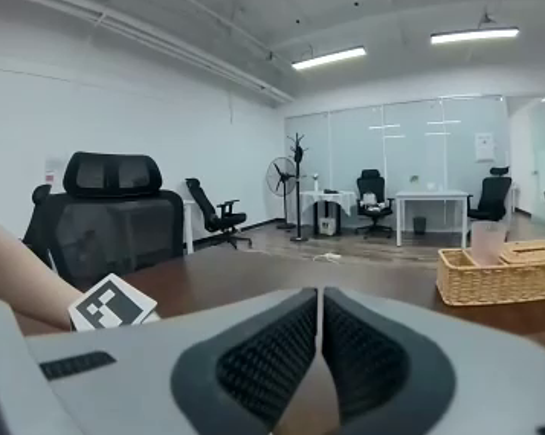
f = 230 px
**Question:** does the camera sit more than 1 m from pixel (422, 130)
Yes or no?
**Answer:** Yes.

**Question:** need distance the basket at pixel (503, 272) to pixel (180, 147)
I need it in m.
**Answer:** 3.64 m.

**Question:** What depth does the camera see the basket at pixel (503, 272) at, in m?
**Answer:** 0.31 m.

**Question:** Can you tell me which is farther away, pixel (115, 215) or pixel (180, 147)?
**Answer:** Pixel (180, 147).

